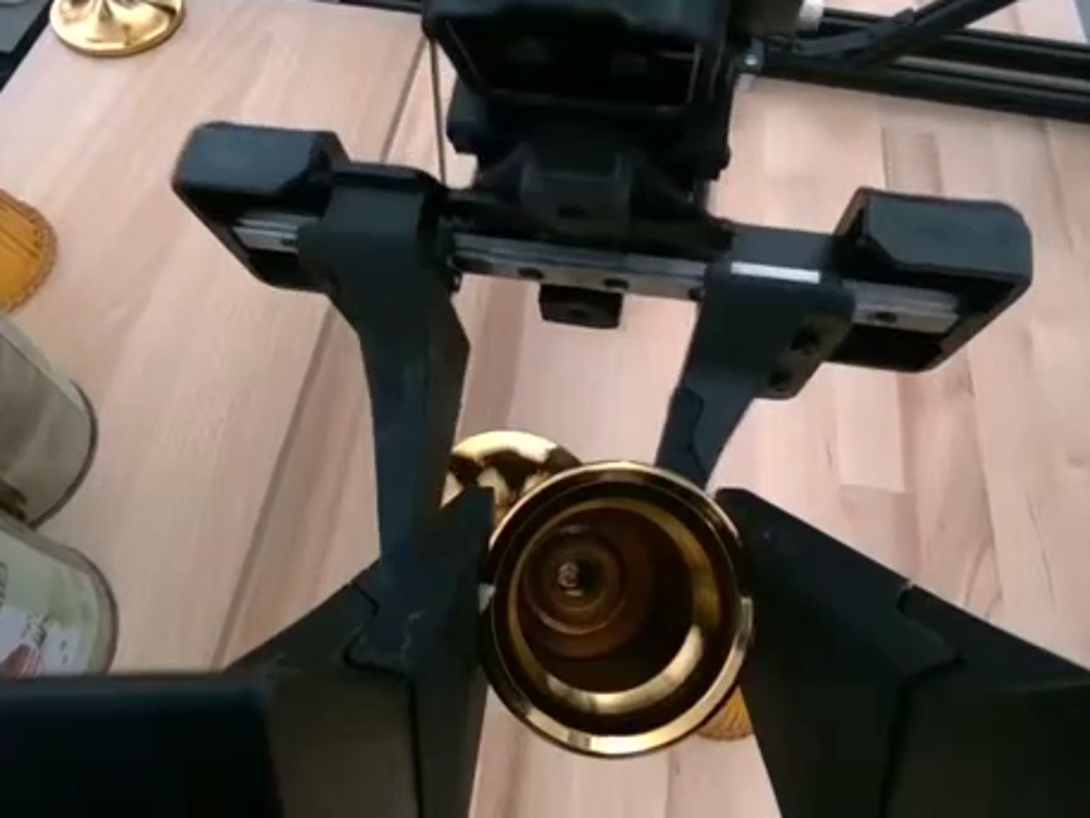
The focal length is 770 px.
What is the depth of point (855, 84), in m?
0.635
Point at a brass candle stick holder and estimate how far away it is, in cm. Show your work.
Position in the image: (115, 10)
Edge pixels: (51, 8), (182, 8)
Size in pixels = 182 - 51 = 131 px
Physical size ~ 6.8 cm
Distance = focal length * physical size / size in pixels = 770 * 6.8 / 131 = 40.0 cm
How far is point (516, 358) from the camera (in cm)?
49.7
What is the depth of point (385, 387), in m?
0.164
